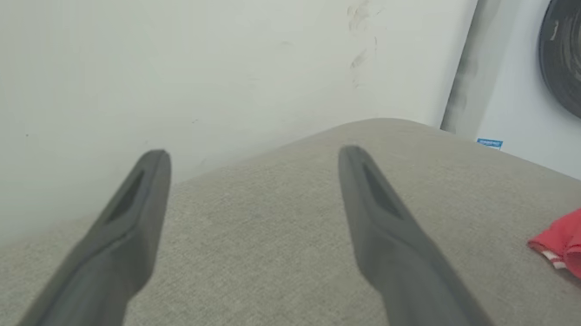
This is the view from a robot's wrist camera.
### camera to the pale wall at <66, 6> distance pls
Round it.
37 centimetres

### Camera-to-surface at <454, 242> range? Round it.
32 centimetres

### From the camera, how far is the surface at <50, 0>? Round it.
36 centimetres

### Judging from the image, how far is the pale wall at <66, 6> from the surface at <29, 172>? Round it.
17 centimetres

